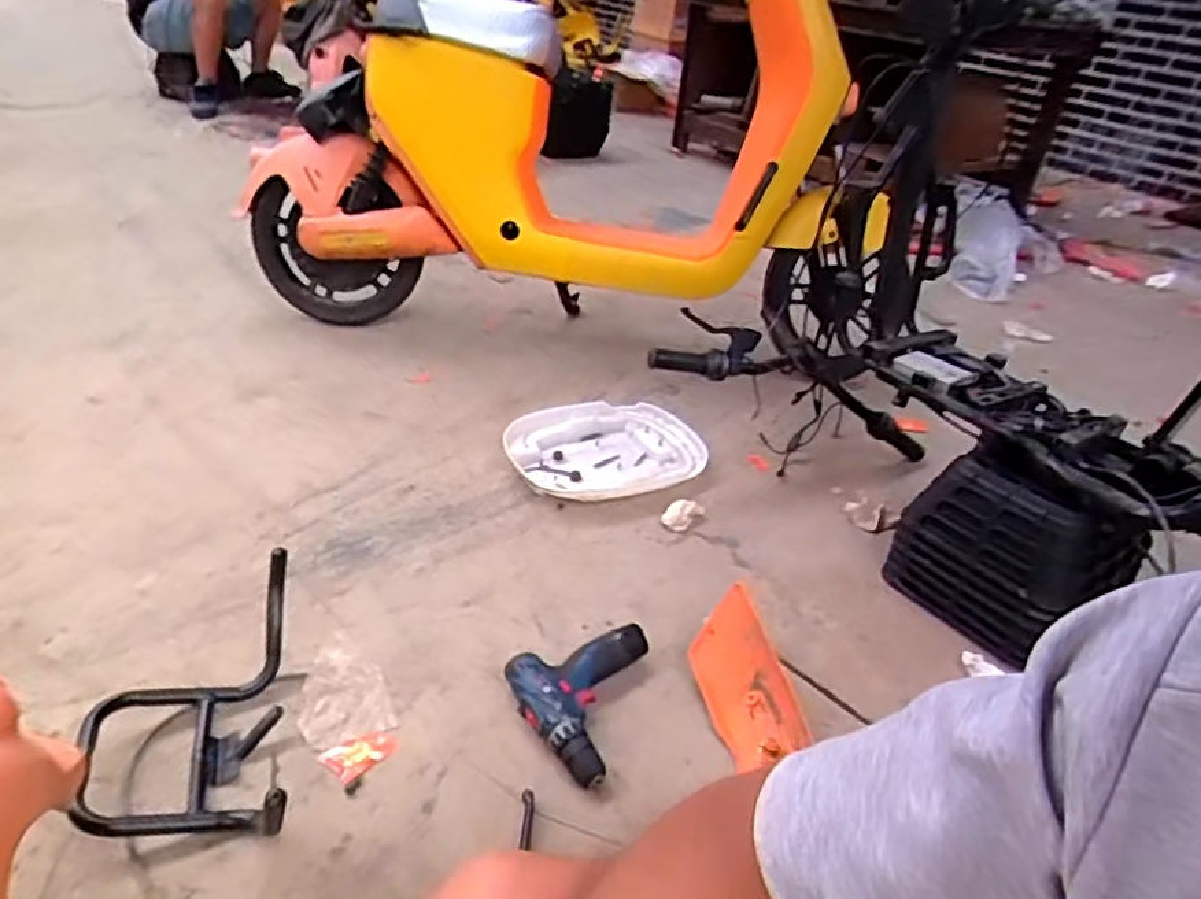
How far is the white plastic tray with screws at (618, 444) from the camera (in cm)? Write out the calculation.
Endpoints: (511, 464), (700, 437)
True size ~ 35.6 cm
Size in pixels = sqrt((700 - 511)**2 + (464 - 437)**2) = 191 px
Focal length ~ 780 px
Depth = focal length * true size / size in pixels = 780 * 35.6 / 191 = 145.4 cm
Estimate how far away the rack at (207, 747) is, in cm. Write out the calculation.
Endpoints: (277, 546), (275, 835)
True size ~ 31.4 cm
Size in pixels = sqrt((277 - 275)**2 + (835 - 546)**2) = 289 px
Depth = focal length * true size / size in pixels = 780 * 31.4 / 289 = 84.7 cm
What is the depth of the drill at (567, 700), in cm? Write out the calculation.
Endpoints: (590, 639), (590, 788)
True size ~ 18.5 cm
Size in pixels = 788 - 639 = 149 px
Depth = focal length * true size / size in pixels = 780 * 18.5 / 149 = 96.8 cm
